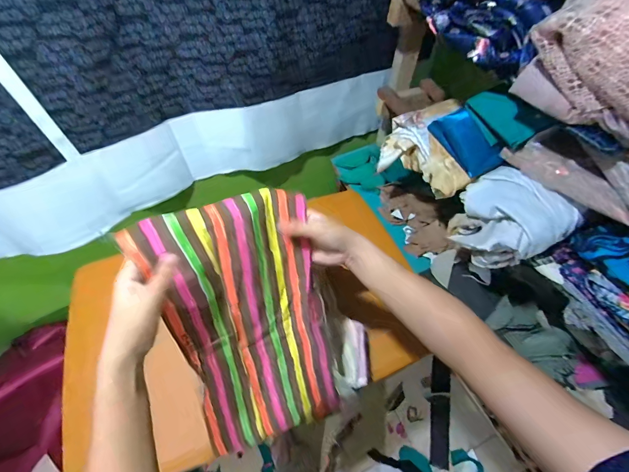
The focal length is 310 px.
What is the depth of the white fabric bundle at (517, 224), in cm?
62.1
